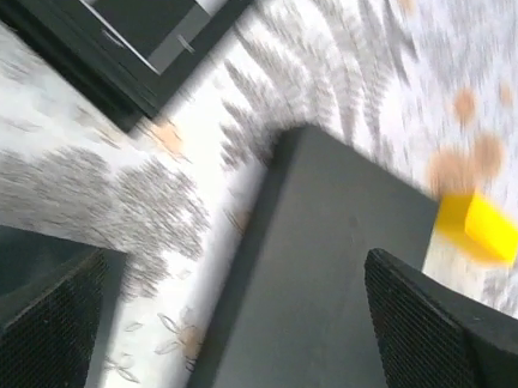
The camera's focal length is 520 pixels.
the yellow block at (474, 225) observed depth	0.303 meters.
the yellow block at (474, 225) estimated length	0.058 meters.
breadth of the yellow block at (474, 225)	0.032 meters.
